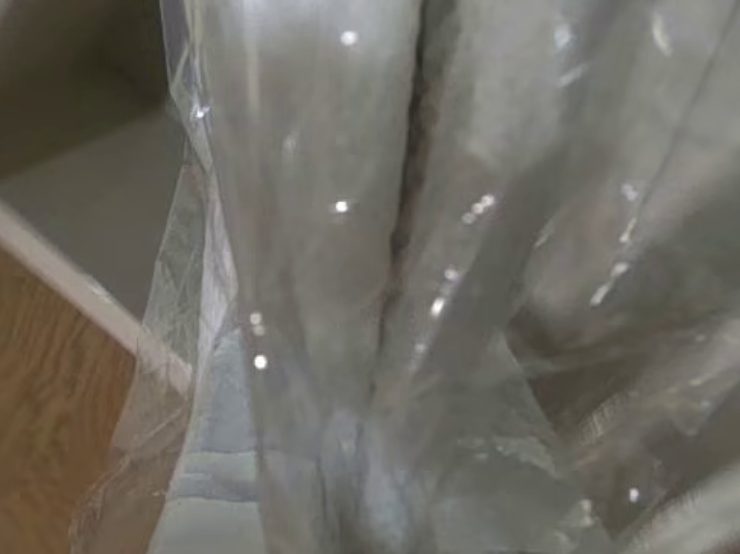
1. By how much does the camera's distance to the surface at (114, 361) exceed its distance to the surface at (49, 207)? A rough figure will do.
71 cm
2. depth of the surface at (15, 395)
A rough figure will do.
120 cm
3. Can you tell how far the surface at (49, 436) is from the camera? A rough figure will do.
122 cm
